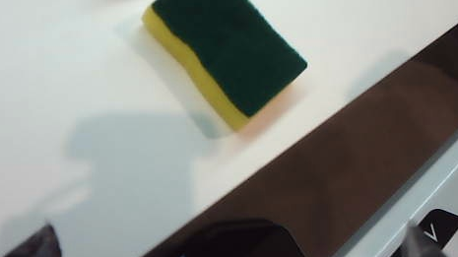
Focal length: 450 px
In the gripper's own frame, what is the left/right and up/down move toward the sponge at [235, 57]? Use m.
left 0.019, down 0.067
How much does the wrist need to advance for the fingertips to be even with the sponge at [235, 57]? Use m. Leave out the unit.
0.207
